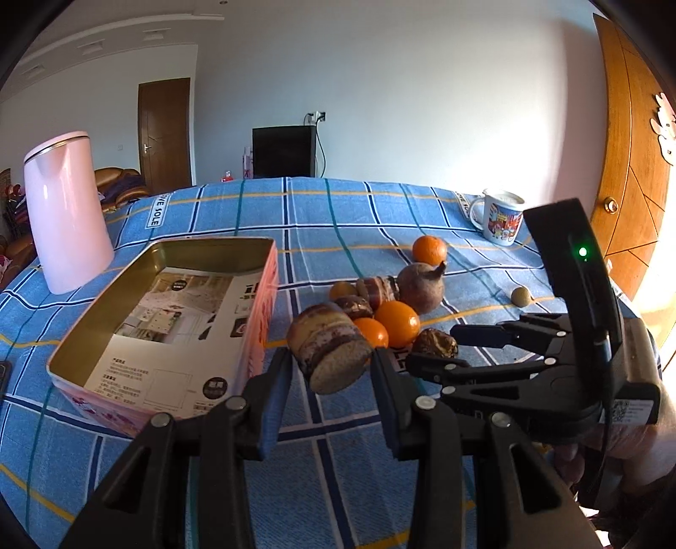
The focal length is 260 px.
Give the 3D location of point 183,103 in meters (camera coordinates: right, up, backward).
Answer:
(-2.371, 2.985, -2.844)

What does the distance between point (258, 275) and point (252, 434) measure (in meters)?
0.212

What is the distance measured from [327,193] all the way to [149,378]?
15.57 inches

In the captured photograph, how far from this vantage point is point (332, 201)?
43.5 centimetres

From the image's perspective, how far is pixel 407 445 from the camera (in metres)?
0.065

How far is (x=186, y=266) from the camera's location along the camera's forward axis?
0.266 meters

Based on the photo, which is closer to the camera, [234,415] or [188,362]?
[234,415]

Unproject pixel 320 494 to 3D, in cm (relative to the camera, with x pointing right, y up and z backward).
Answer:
(-0.5, -10.7, -10.4)

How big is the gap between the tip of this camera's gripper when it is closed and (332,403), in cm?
4.5

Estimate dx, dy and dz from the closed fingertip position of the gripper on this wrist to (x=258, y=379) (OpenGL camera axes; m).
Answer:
(-0.028, 0.000, 0.038)

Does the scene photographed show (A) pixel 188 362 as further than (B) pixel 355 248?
No

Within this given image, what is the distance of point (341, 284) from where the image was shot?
0.767ft

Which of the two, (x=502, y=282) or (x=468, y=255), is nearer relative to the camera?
(x=502, y=282)

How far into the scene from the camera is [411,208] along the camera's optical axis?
0.460m

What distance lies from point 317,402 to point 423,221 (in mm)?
401

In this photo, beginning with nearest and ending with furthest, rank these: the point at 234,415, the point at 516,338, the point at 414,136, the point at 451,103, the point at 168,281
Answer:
the point at 234,415, the point at 516,338, the point at 168,281, the point at 451,103, the point at 414,136

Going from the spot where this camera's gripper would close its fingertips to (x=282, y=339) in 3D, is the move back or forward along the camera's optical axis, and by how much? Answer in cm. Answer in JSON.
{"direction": "forward", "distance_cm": 7.2}

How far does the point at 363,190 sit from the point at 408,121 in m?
1.040

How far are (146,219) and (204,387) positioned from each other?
0.364 metres

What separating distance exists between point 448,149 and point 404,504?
1370mm

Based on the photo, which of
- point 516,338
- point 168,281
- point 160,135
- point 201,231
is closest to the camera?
point 516,338

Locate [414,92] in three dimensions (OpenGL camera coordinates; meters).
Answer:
(0.440, 1.033, -1.012)

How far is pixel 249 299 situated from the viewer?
0.235m

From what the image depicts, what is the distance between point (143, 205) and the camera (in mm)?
367

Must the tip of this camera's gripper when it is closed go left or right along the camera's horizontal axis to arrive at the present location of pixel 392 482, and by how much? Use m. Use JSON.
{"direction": "right", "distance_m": 0.034}

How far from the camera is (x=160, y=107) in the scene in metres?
2.604

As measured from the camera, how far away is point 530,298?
273 mm
